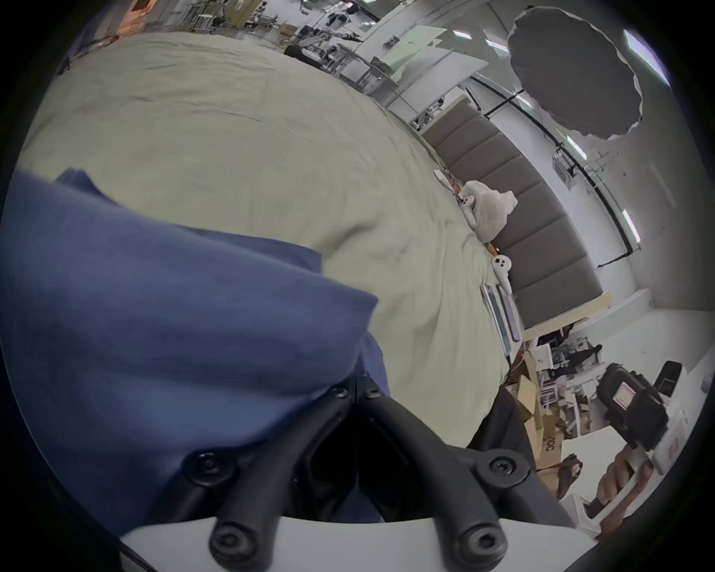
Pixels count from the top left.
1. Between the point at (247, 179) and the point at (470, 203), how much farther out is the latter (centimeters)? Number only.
46.5
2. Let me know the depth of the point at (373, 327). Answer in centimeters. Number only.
14.8
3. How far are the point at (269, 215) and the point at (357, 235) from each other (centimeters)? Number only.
7.8
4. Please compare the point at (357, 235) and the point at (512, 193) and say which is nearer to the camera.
point at (357, 235)
